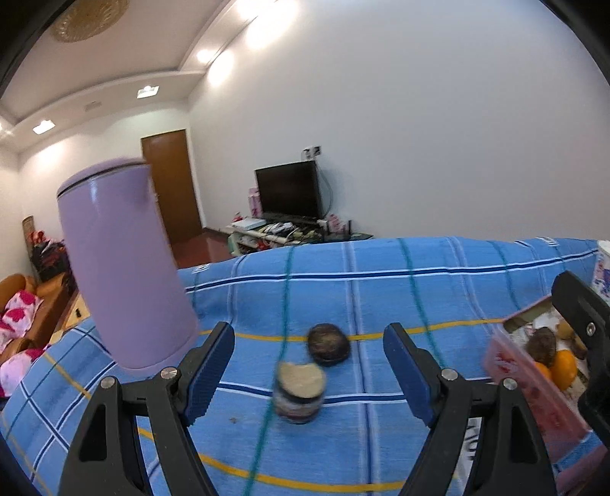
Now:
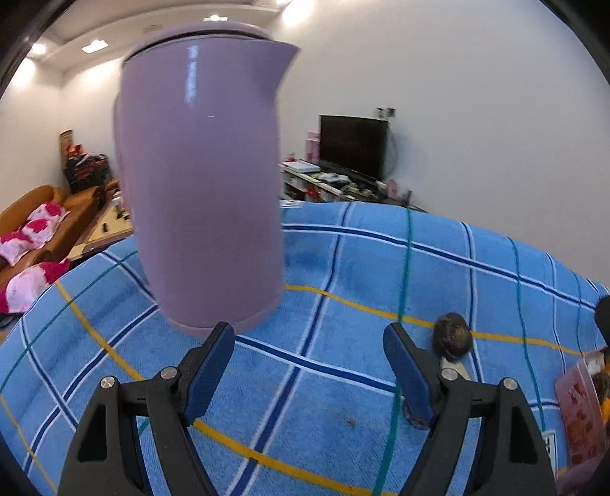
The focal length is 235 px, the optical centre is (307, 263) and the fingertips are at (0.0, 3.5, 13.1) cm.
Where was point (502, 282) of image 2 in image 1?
[390, 281]
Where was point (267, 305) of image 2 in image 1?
[182, 346]
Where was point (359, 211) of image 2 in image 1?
[248, 261]
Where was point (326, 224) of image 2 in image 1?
[223, 279]
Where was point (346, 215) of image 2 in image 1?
[238, 266]
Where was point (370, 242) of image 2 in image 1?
[256, 284]
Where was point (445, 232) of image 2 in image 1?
[322, 256]
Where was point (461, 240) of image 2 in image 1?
[339, 258]
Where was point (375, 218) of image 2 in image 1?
[261, 263]
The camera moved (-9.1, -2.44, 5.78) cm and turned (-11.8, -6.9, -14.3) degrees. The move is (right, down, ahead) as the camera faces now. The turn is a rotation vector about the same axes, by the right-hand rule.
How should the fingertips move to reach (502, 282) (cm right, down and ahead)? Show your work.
Same point in image 1: (390, 281)
Lens distortion: too large to triangulate
Depth ≈ 19.4 cm
Right of the camera ≈ 21.8 cm
Down from the camera ≈ 2.1 cm
Offset = (right, down, depth) - fingertips = (21.8, 2.1, 19.4) - (0.0, 3.5, 13.1) = (21.8, -1.4, 6.3) cm
Would the fingertips close on that exact spot? no
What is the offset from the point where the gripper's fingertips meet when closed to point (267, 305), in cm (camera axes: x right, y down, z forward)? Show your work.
Same point in image 1: (182, 346)
Lens distortion: too large to triangulate
Depth ≈ 18.9 cm
Right of the camera = (x - centre x) * depth / focal length = (267 - 307) * 18.9 / 235 = -3.2 cm
Down from the camera = (y - centre y) * depth / focal length = (305 - 263) * 18.9 / 235 = 3.4 cm
Offset = (right, down, depth) - fingertips = (-3.2, 3.4, 18.9) - (0.0, 3.5, 13.1) = (-3.2, -0.1, 5.8) cm
Would the fingertips close on that exact spot? no
